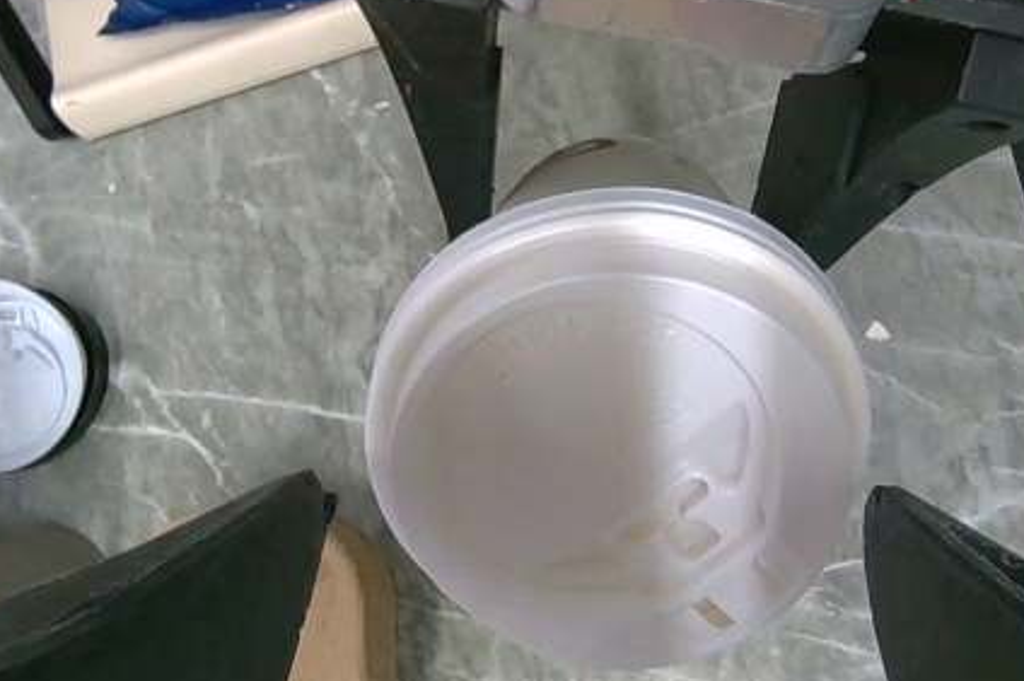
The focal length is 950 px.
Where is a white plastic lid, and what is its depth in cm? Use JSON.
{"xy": [621, 418], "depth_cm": 15.5}
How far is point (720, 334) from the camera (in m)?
0.148
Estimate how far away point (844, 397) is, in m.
0.158
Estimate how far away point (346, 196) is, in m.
0.462
